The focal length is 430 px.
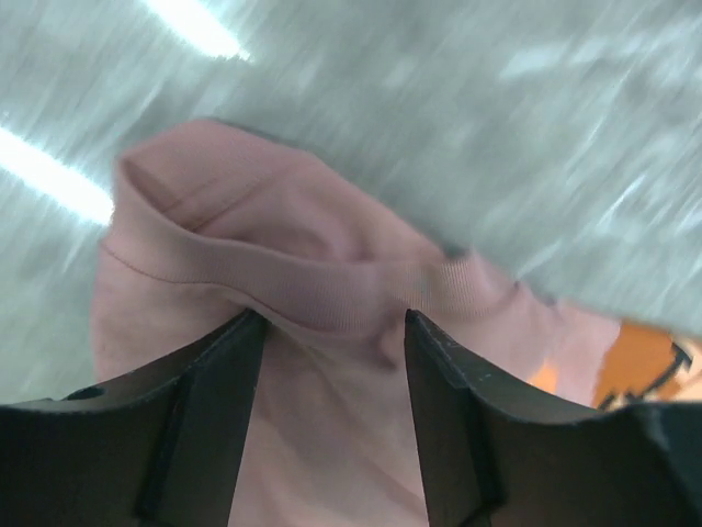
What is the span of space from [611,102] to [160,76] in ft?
0.535

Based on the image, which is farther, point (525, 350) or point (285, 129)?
point (525, 350)

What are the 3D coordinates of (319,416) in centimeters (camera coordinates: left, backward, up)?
(1.2, -16.7, -5.9)

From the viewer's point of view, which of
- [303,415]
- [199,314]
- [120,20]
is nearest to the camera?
[120,20]

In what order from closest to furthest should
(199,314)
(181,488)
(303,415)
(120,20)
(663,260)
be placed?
(181,488) < (120,20) < (199,314) < (303,415) < (663,260)

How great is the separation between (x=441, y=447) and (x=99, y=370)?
0.372 feet

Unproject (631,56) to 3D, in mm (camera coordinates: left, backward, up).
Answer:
(-108, -162, 80)

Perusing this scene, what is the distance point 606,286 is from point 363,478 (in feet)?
0.466

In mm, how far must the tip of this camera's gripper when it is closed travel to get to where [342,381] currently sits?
28

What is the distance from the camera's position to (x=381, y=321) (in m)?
0.157

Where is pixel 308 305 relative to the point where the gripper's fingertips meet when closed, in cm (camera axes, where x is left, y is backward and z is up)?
(0.8, 0.2, 0.4)

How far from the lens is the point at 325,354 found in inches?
6.04

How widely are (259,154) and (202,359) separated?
0.068 m

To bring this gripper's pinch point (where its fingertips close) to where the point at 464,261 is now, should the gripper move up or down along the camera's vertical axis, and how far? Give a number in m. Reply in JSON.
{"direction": "up", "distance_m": 0.019}

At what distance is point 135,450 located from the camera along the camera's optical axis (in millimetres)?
63

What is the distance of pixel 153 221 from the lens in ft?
0.421

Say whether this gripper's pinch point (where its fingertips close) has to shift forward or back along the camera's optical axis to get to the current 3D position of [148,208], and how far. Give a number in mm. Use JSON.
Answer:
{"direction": "back", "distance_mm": 22}

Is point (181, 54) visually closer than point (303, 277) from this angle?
Yes

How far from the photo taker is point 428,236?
0.533 feet

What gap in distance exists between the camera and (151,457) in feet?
0.225

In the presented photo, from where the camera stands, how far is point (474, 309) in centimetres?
17.0

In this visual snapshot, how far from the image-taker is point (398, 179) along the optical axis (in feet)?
0.495

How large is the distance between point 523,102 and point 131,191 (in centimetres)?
13.6

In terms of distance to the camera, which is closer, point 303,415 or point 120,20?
point 120,20

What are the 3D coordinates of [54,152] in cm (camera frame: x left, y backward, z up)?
(8.2, -11.8, 3.2)

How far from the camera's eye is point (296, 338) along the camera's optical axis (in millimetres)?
149

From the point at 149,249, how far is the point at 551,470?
120 mm
